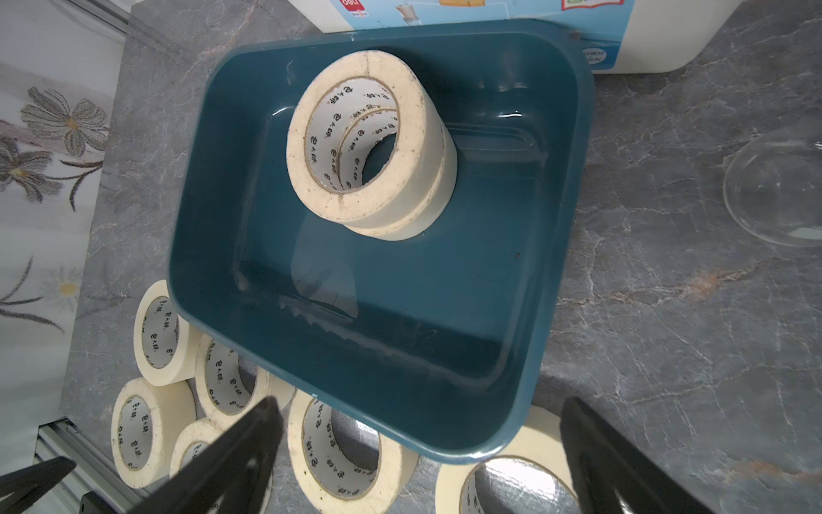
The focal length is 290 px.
Which side of the fingers is the roll at (366, 100) on, and how far over (mm)?
left 40

Estimate the distance between the camera and the roll at (366, 100). In mm, please. Just the number.
222

